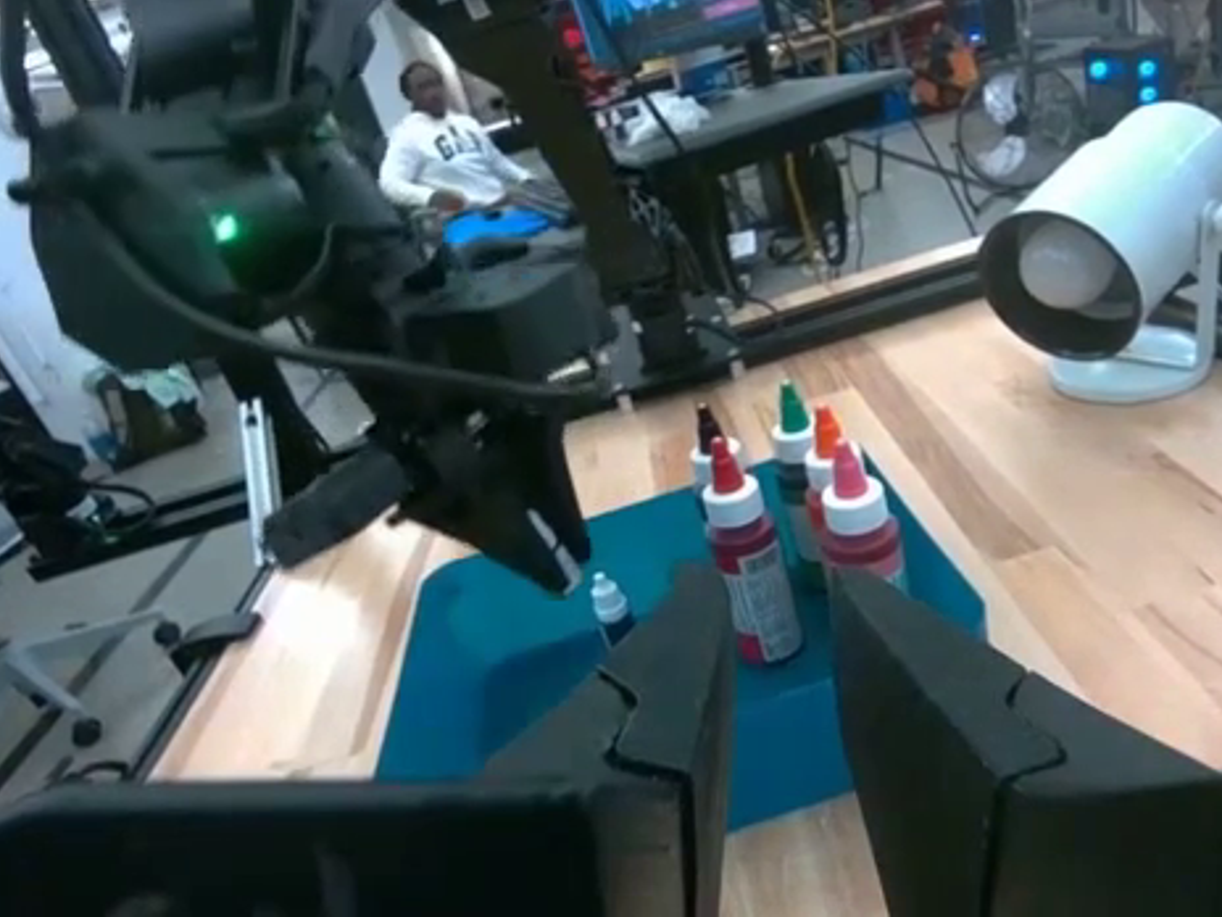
Operator: how far between the blue tray at <504, 649> and the bottle at <743, 546>
A) 18 centimetres B) 9 centimetres
Robot: A
Operator: How long is it, the bottle at <743, 546>?
A) 12 centimetres B) 4 centimetres C) 7 centimetres D) 2 centimetres
Robot: A
Operator: I need the width of the bottle at <743, 546>.
A) 3 centimetres B) 1 centimetre C) 6 centimetres D) 2 centimetres
Robot: A
